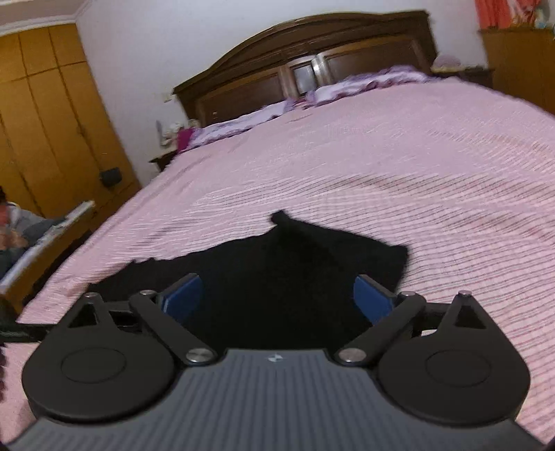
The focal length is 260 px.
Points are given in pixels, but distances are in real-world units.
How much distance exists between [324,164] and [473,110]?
502 millimetres

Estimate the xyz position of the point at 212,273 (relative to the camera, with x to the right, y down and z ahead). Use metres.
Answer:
(-0.080, 0.070, 0.315)

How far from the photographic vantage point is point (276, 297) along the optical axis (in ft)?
0.799

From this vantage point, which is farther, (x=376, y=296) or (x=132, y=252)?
(x=132, y=252)

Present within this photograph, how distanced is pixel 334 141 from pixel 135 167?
2.608 m

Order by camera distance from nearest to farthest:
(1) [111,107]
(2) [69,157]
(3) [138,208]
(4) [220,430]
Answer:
(4) [220,430]
(3) [138,208]
(2) [69,157]
(1) [111,107]

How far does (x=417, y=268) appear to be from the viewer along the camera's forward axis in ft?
0.705

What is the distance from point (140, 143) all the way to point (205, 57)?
1.151 meters

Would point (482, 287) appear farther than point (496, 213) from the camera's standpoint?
No

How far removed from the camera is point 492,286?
0.159 meters

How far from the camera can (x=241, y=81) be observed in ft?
6.044

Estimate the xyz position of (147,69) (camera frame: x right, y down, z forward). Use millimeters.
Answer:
(-1221, -1413, 1963)

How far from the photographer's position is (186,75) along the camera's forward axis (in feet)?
6.424

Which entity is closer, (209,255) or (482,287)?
(482,287)

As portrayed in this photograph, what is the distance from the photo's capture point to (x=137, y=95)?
6.968ft

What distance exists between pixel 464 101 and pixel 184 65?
214.9cm

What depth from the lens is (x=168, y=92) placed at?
206.9cm

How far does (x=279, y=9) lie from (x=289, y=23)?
0.602 ft

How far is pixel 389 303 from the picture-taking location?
0.307 feet

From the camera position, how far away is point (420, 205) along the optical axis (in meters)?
0.283

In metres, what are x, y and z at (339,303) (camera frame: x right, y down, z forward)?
(0.054, 0.073, 0.209)

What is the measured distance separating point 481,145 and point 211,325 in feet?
1.699

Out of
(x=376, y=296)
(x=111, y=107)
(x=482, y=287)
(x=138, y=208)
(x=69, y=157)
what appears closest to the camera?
(x=376, y=296)
